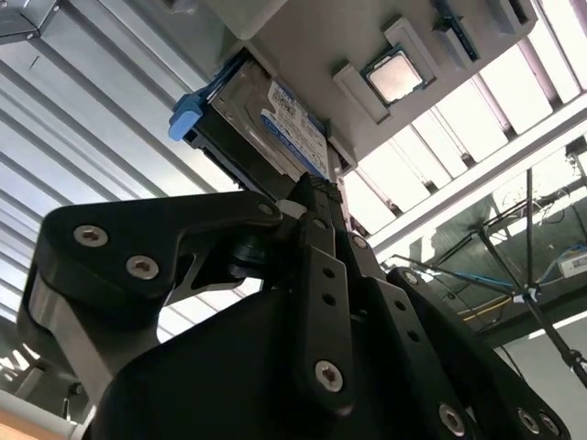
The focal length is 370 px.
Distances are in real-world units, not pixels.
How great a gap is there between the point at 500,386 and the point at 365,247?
55 mm

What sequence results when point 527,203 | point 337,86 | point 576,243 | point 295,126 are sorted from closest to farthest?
point 295,126, point 337,86, point 527,203, point 576,243

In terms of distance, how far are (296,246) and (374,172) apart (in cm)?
24.8

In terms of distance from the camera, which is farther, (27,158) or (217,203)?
(27,158)

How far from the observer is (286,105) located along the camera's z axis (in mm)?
248

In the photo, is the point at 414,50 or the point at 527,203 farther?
the point at 527,203

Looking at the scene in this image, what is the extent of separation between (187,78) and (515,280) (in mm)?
1136

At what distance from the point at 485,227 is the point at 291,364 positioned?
4.714 feet

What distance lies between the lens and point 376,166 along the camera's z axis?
0.34m

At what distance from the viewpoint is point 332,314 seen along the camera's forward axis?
0.08 m

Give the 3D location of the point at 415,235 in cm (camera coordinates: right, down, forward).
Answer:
(12.7, 1.7, 37.3)

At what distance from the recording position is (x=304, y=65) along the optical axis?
28.1cm

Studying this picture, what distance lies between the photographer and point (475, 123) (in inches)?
12.31

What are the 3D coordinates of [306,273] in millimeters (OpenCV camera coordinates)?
(4, 14, 90)

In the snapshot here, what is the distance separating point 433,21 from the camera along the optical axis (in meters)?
0.26

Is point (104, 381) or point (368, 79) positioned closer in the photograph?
point (104, 381)

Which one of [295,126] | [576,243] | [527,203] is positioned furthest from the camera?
[576,243]

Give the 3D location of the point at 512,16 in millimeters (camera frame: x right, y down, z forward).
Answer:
(148, -136, 242)

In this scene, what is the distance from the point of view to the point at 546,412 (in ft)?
0.26

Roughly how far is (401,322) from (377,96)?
240 mm

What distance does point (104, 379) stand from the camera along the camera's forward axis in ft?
0.20

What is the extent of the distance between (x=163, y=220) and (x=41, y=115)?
311 millimetres

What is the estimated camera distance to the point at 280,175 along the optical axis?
0.17m
